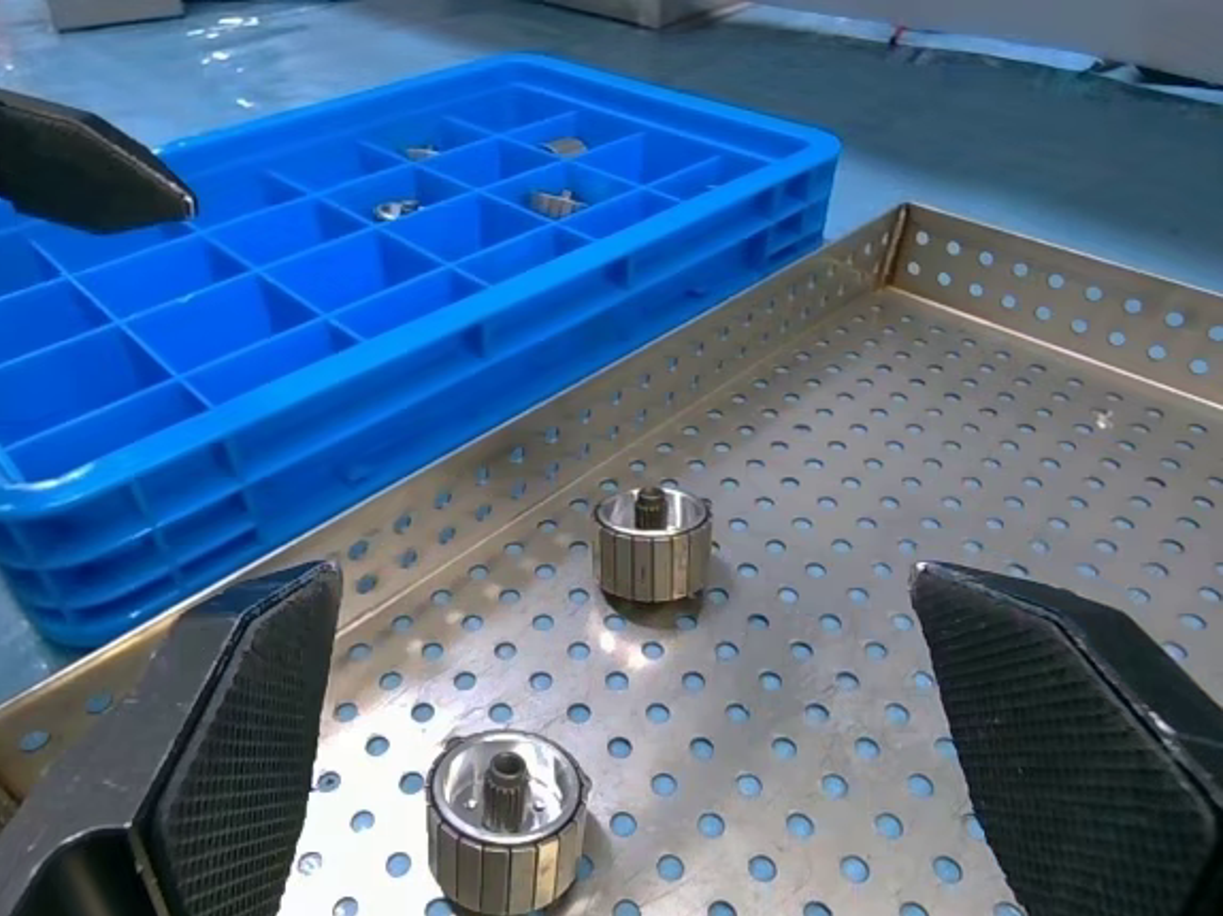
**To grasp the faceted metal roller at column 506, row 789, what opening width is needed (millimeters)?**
32 millimeters

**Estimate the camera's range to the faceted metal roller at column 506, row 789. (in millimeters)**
174 millimeters

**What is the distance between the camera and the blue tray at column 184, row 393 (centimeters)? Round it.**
28 centimeters

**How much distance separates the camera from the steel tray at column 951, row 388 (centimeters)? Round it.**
33 centimeters

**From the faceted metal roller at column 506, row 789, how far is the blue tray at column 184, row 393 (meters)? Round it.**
0.18 meters

